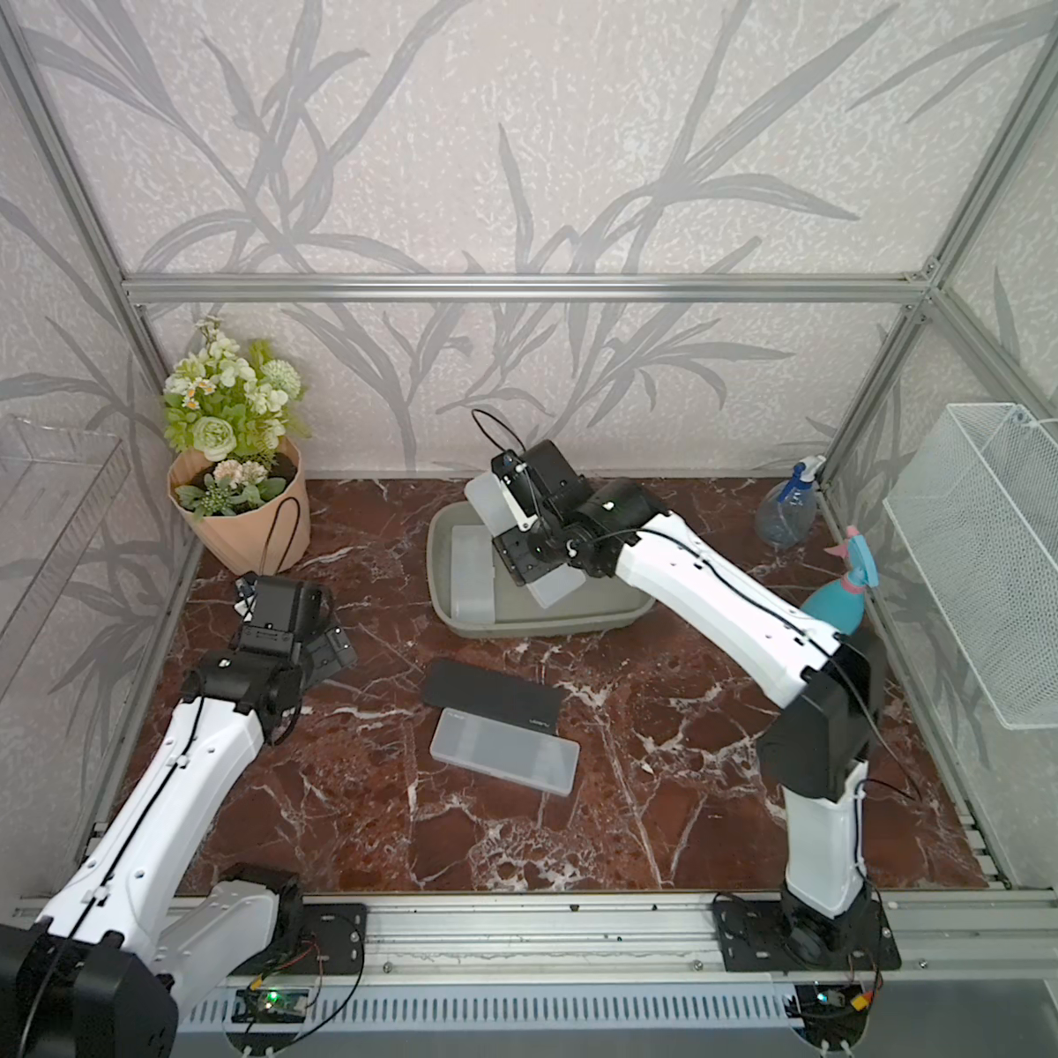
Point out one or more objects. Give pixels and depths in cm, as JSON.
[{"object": "translucent white pencil case", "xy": [471, 572], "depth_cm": 106.6}, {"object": "white wire mesh basket", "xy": [1034, 607], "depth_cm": 78.8}, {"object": "clear blue spray bottle", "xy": [786, 518], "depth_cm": 114.9}]
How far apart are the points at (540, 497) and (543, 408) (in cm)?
55.8
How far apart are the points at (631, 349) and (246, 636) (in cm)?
77.1
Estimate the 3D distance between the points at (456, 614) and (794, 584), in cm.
56.5
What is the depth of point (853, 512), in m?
1.210
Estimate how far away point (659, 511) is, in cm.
58.1
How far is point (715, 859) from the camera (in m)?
0.811
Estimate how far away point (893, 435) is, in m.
1.093
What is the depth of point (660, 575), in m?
0.551
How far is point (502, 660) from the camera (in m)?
0.988
